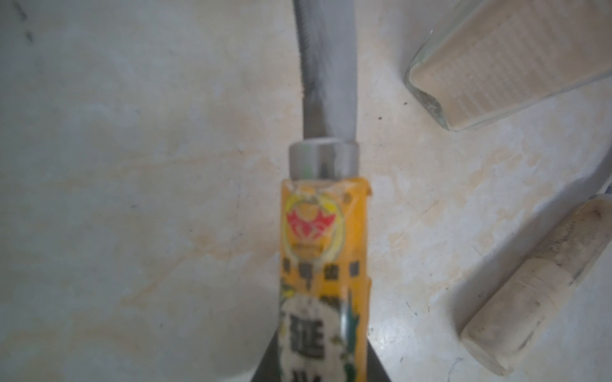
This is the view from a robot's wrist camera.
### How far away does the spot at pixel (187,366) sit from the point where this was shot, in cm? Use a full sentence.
In camera coordinates, the spot at pixel (187,366) has a depth of 8.2 centimeters.

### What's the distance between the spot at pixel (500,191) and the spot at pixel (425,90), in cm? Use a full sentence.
Between the spot at pixel (500,191) and the spot at pixel (425,90), the distance is 7.6 centimeters.

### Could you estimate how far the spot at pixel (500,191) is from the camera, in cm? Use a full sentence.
The distance between the lens and the spot at pixel (500,191) is 12.5 centimeters.

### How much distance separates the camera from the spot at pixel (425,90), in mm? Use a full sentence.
The spot at pixel (425,90) appears at a camera distance of 100 millimeters.

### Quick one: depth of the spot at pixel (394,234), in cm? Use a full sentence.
The spot at pixel (394,234) sits 10.7 centimeters from the camera.

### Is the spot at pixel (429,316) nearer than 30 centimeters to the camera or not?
yes

